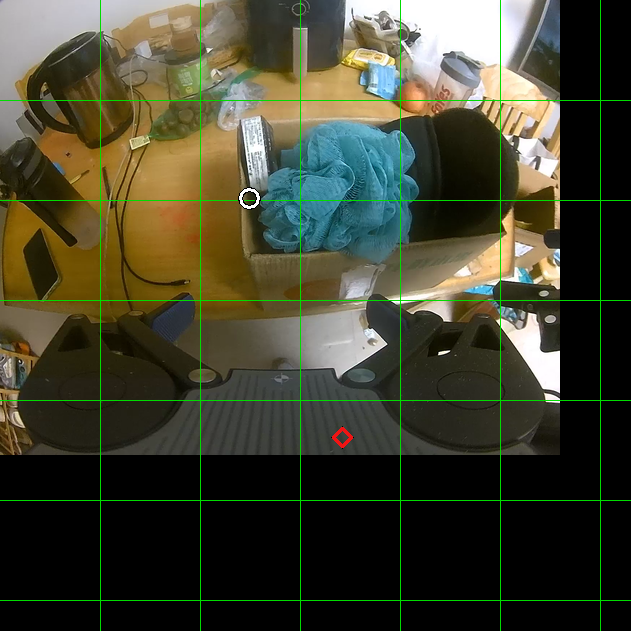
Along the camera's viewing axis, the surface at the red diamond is 4 cm out.
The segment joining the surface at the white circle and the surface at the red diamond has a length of 21 cm.
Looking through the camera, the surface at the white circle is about 23 cm away.
